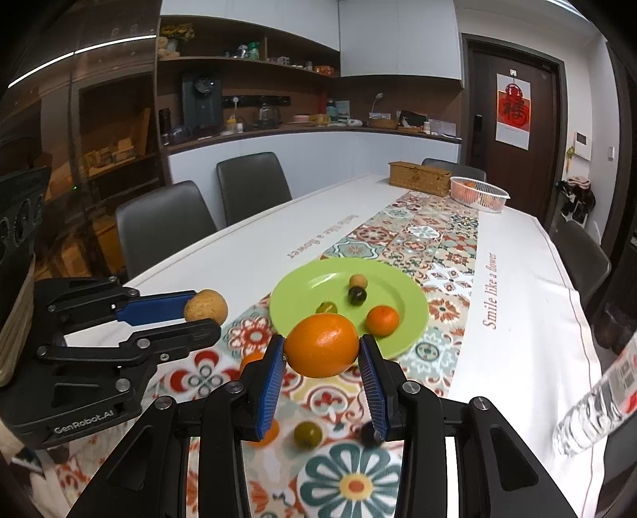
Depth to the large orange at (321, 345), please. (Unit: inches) Roughly 4.2 in from the viewpoint.
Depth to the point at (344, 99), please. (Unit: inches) Roughly 76.5 in from the viewpoint.
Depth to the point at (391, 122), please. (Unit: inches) Roughly 67.6 in from the viewpoint.
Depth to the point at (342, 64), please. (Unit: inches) Roughly 60.0 in from the viewpoint.
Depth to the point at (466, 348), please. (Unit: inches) Roughly 10.8 in from the viewpoint.
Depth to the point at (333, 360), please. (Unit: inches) Roughly 4.2 in from the viewpoint.
